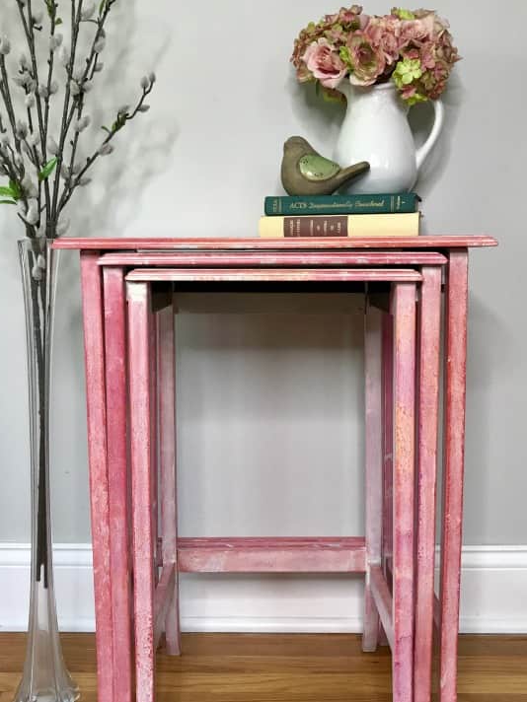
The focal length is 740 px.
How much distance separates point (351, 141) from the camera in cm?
125

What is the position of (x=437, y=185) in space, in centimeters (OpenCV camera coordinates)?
(34, -33, 145)

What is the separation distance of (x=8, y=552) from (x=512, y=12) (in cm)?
147

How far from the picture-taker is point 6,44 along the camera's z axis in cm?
107

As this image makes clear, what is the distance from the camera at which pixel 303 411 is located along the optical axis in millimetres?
1499

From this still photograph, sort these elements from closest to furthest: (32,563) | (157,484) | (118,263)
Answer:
(118,263)
(32,563)
(157,484)

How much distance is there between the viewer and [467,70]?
143 cm

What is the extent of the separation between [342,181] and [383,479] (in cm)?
57

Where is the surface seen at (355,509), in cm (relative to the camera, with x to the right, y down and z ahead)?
(19, 32, 152)

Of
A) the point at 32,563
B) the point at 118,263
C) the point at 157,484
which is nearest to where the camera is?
the point at 118,263

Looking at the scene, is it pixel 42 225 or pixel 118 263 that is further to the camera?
pixel 42 225

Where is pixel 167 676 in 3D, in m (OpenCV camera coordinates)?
(-0.17, 0.59, 1.36)

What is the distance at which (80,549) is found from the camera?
1.52 metres

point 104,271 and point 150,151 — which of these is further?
point 150,151

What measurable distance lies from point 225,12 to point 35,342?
2.47 ft

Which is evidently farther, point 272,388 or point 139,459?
point 272,388

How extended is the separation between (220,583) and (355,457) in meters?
0.37

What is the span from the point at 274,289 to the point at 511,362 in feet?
1.77

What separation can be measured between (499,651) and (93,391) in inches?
37.9

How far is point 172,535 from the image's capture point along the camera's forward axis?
54.8 inches

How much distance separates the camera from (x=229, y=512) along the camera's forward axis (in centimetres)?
152

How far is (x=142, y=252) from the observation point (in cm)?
107

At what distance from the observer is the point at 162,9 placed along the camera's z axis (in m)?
1.41
